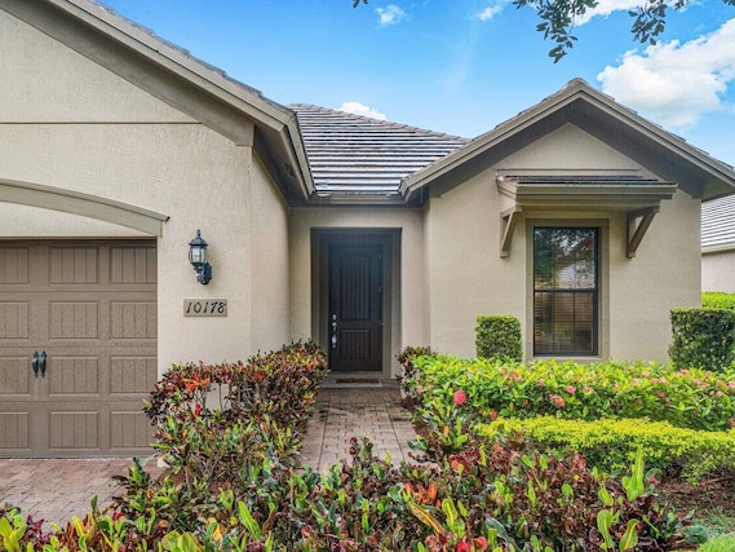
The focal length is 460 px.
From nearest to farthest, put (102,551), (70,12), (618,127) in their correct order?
(102,551), (70,12), (618,127)

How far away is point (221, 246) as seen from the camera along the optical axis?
213 inches

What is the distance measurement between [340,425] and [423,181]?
4.13 meters

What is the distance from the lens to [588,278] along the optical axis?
8284mm

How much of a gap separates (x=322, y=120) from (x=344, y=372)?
22.3ft

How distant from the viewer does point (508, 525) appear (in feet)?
7.30

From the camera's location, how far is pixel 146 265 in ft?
18.5

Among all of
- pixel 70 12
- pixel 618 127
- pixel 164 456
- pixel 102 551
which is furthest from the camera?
pixel 618 127

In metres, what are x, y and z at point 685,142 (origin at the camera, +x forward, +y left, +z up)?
(7.76, -5.32, 2.23)

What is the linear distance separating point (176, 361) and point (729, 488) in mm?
6139

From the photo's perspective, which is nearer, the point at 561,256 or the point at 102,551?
the point at 102,551

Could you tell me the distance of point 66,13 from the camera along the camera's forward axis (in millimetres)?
5183

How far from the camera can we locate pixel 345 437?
598 centimetres

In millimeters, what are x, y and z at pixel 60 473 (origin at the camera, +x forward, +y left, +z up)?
(5178, 3542, -2275)

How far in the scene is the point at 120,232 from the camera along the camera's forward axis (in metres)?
5.42

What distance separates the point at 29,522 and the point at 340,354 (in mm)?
8025

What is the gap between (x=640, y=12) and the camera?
442cm

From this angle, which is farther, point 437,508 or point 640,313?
point 640,313

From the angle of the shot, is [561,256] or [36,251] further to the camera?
[561,256]

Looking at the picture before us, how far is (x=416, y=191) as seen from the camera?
8075mm

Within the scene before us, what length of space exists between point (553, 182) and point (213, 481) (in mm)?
6469

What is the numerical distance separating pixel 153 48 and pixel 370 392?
21.7 ft

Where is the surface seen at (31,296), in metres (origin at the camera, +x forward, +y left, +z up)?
(5.62, 4.21, -0.26)
